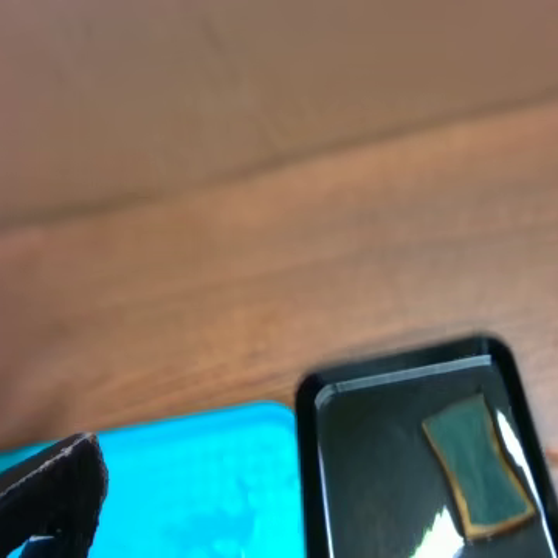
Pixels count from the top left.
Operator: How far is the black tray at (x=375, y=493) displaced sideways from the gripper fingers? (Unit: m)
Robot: Seen from the wrist camera, the black tray at (x=375, y=493) is offset from the fingertips by 0.026 m right.
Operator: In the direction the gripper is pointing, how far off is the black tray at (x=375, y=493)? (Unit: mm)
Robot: Looking down the gripper's axis, the fingertips are behind the black tray at (x=375, y=493) by 232 mm.
